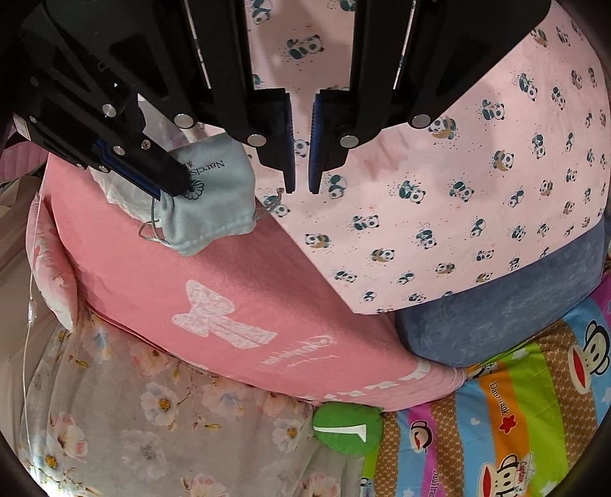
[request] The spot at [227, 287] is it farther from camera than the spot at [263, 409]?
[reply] no
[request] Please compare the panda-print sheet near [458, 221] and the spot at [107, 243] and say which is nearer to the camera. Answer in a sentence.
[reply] Pretty sure it's the panda-print sheet near [458, 221].
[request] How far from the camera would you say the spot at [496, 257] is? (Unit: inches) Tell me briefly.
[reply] Roughly 11.5 in.
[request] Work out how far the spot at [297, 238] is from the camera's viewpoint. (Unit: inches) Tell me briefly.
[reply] Depth: 13.5 in.
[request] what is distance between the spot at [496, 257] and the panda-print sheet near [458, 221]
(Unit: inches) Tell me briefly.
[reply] approx 4.9 in
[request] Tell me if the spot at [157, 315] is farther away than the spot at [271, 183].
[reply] yes
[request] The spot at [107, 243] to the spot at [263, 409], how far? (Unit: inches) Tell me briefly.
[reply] Somewhere around 36.2 in.
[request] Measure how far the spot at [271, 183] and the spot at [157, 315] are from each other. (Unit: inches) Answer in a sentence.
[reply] It comes to 20.4 in.
